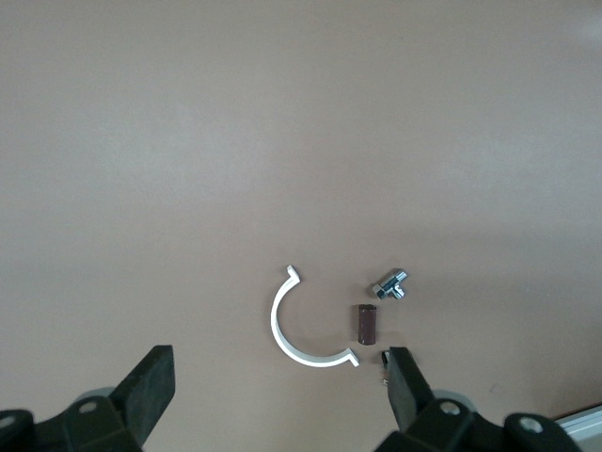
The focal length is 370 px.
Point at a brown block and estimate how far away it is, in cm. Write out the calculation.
Location: (366, 322)
Edge pixels: (367, 304), (367, 345)
Span in the image = 345 - 304 = 41 px
Real span ≈ 6.7 cm
Depth = focal length · real span / span in the image = 370 · 6.7 / 41 = 60.5 cm
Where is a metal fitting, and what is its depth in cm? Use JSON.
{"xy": [391, 284], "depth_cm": 59.5}
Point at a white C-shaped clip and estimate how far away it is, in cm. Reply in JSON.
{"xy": [285, 346], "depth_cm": 60.9}
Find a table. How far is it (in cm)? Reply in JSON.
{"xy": [277, 378], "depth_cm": 63.0}
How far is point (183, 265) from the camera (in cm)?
61.2
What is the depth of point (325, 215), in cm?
60.1
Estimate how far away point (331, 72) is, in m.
0.577
